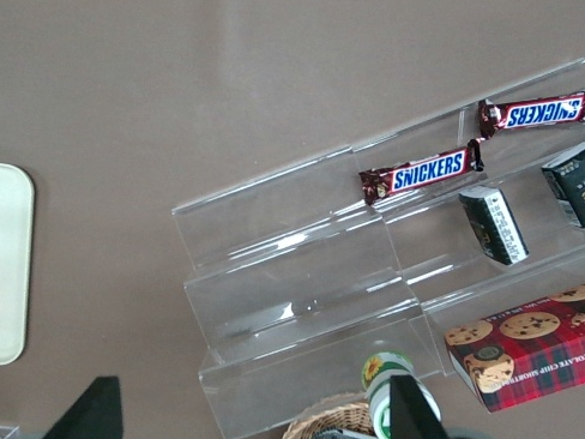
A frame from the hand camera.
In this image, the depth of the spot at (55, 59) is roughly 56.3 cm.
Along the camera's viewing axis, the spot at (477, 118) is 55.0 cm out.
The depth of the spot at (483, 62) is 56.3 cm.
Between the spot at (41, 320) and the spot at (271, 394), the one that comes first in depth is the spot at (271, 394).
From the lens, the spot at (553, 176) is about 48.0 cm away.
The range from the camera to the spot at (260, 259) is 57.8 cm.
